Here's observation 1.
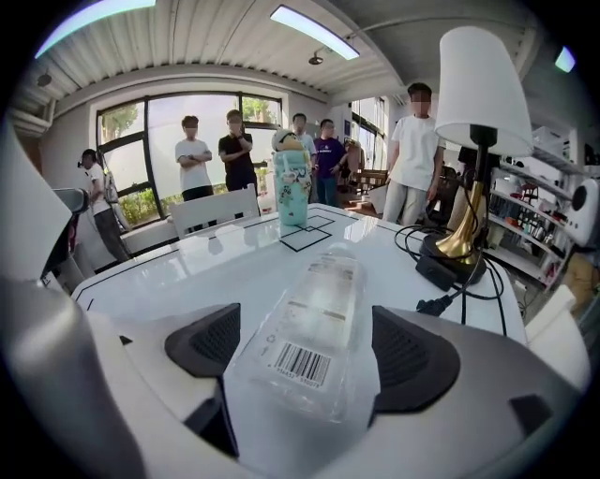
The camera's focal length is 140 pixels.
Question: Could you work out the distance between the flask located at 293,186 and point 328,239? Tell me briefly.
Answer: Somewhere around 14.1 cm.

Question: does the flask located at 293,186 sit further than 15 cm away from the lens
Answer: Yes

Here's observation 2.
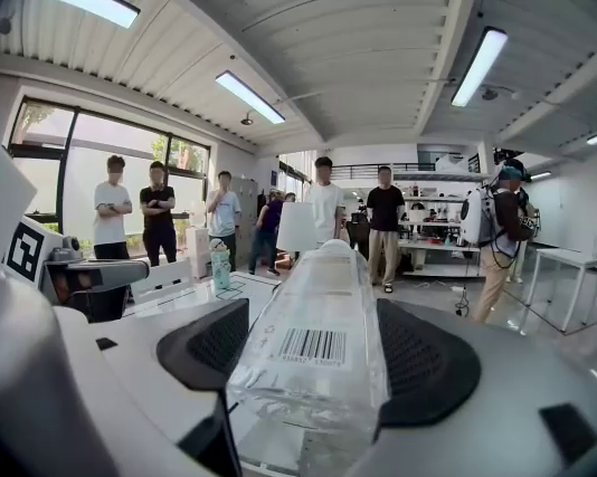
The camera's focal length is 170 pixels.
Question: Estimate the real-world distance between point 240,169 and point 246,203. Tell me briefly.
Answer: About 109.0 cm, straight-line.

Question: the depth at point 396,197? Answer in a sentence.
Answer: The camera is 210.2 cm from point 396,197.

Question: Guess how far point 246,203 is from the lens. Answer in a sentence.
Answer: It's 357.5 cm away.

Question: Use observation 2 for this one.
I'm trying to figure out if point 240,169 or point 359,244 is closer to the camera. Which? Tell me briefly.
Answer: Point 359,244, I think.

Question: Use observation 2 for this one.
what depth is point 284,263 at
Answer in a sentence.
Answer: I'd estimate 360.3 cm.

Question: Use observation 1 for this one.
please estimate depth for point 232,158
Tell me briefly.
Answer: About 147.3 cm from the camera.

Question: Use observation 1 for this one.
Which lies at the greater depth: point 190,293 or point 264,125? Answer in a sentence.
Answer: The more distant is point 264,125.

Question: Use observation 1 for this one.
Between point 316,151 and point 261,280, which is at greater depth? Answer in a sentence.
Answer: Point 316,151 is deeper.

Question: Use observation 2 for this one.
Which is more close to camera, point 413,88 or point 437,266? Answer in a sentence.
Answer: Point 413,88 is closer to the camera.

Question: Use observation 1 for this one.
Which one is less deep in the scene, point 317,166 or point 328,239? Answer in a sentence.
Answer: Point 328,239 is the nearer one.

